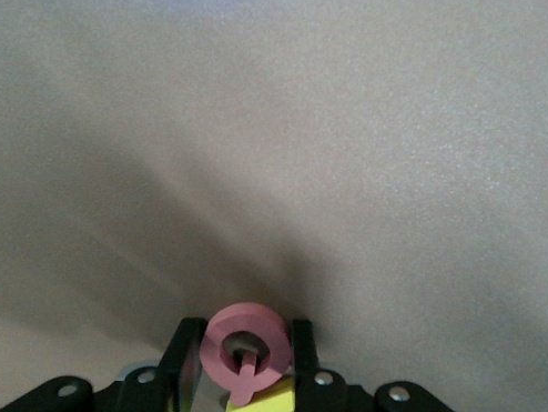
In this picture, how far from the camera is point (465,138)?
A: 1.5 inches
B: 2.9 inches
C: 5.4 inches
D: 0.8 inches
C: 5.4 inches

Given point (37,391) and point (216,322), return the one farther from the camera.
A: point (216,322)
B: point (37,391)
A: point (216,322)

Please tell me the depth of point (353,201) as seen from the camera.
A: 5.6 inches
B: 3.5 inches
A: 5.6 inches

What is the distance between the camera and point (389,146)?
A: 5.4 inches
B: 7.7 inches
A: 5.4 inches

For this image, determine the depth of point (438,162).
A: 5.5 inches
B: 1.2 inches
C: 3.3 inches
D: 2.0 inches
A: 5.5 inches

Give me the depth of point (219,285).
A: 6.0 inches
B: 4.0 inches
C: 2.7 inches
A: 6.0 inches

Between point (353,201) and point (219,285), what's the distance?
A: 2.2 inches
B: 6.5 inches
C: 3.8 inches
A: 2.2 inches

